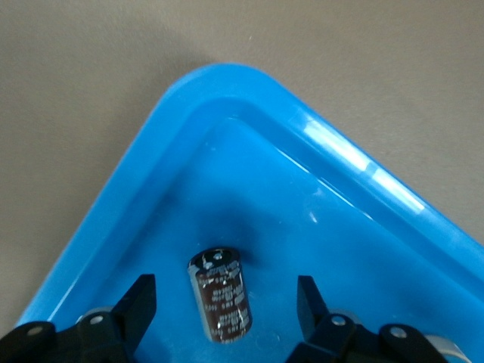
Query: What up/down adjustment of the end effector, in its own frame, centers it on the tray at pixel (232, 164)? Reply in plain English.
Result: For the arm to point straight at the tray, its up/down shift in the gripper's own frame is 2.9 inches up.
Query: How far apart are the fingertips and the dark brown capacitor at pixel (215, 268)? Reply in plain English.
Result: The dark brown capacitor sits 0.8 inches from the gripper's fingertips.
